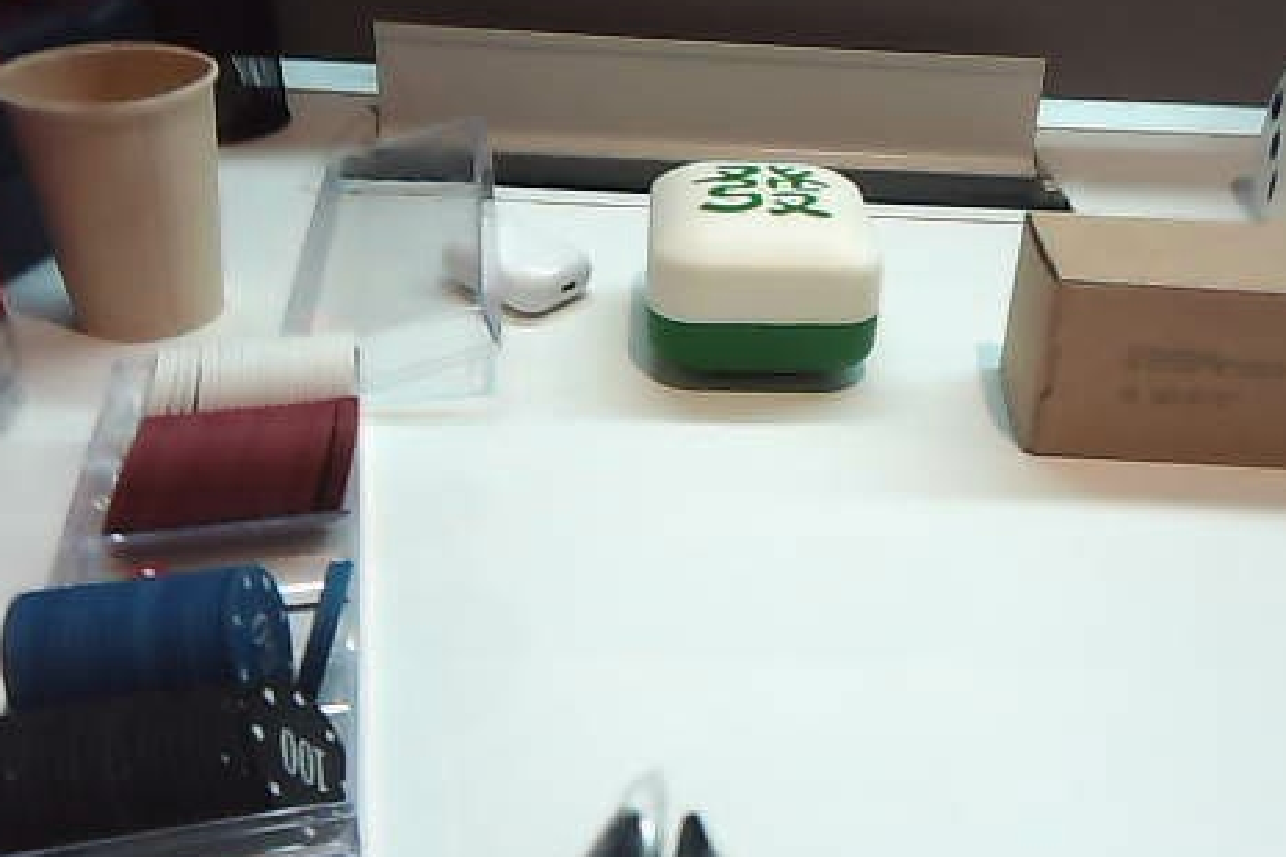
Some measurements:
Along whichever side is longest, how long is the paper cup?
A. 108 mm
B. 65 mm
=> A. 108 mm
Estimate how far from the lens the small white earbud case at pixel 526,275 is.
A. 952 mm
B. 504 mm
=> B. 504 mm
